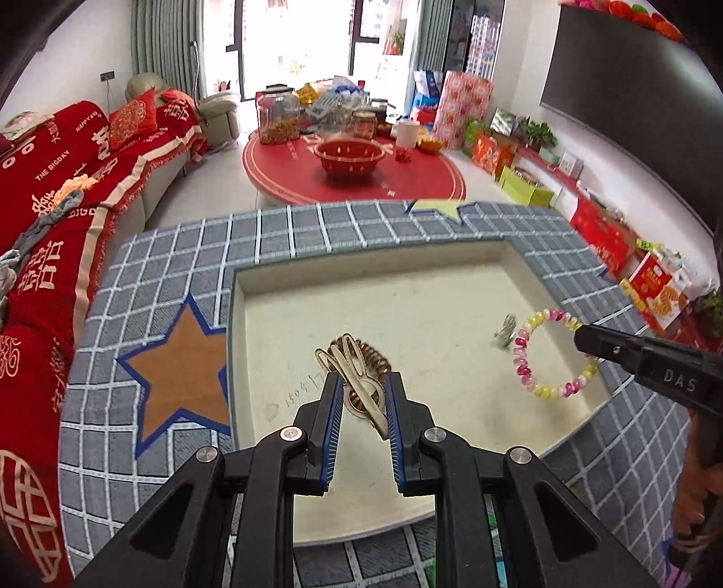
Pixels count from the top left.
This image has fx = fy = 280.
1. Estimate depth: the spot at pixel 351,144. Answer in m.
It's about 0.676 m away.
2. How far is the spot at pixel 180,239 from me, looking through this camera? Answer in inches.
Maybe 11.6 in.
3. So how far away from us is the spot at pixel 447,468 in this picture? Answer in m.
That's 0.062 m.
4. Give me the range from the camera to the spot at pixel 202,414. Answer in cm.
About 17.2 cm.
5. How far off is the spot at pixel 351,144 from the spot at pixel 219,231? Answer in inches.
It's about 21.1 in.
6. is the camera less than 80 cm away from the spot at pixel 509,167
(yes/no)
No.
